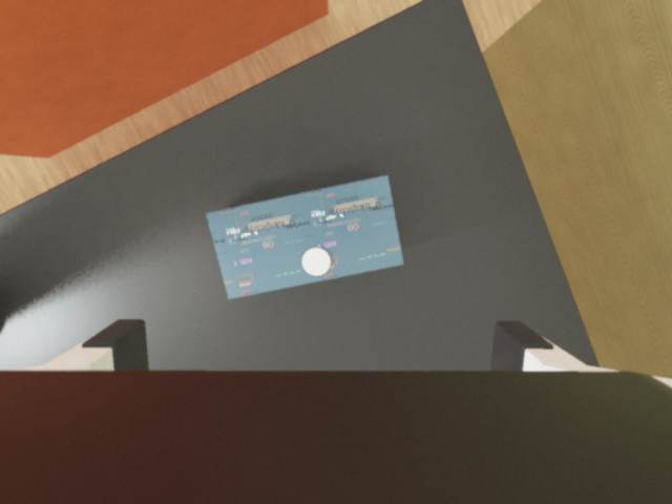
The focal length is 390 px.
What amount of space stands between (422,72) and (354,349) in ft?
0.989

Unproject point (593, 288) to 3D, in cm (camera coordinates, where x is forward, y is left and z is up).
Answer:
(96.2, -63.3, -8.9)

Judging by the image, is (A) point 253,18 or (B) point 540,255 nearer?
(B) point 540,255

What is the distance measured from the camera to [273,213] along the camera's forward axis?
353 mm

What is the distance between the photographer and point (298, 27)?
1214 mm

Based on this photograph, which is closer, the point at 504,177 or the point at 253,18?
the point at 504,177

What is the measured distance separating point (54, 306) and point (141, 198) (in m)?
0.160

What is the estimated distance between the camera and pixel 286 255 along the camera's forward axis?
0.360 meters

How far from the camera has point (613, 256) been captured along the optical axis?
0.825 metres

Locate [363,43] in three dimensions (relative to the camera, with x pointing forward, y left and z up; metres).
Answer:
(0.387, -0.027, 0.206)

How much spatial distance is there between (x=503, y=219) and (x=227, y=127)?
12.03 inches

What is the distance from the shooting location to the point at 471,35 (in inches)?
15.19

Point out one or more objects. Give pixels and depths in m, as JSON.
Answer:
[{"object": "coin", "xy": [316, 261], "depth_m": 0.359}, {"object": "box", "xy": [300, 226], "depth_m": 0.355}]

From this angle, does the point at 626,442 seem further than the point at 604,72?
No

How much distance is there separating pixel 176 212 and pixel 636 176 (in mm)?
726

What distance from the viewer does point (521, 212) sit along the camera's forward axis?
0.417 metres

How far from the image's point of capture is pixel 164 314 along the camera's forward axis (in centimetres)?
43.7

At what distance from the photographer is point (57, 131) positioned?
1.139 metres
